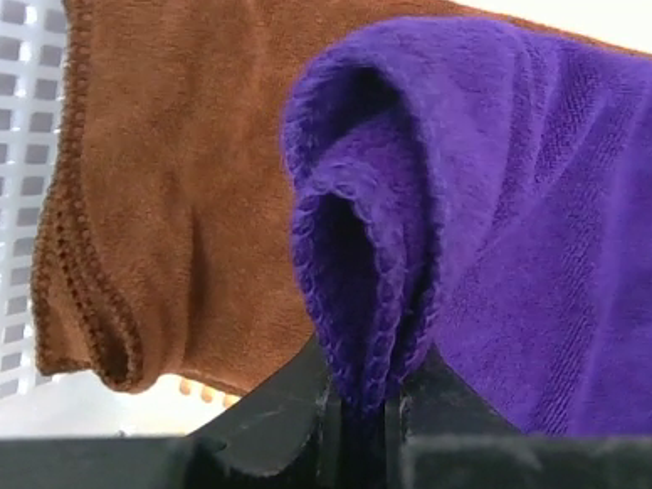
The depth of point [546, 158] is 6.6 inches.
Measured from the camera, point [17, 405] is 9.6 inches away.
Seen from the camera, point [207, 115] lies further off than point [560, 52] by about 2.3 inches.
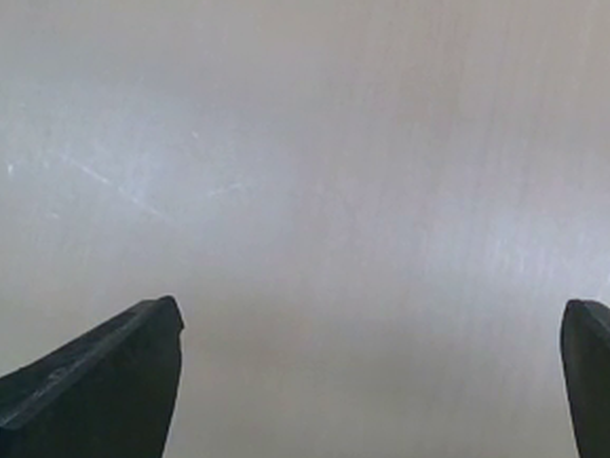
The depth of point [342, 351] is 10.6 inches.
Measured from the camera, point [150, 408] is 5.4 inches away.
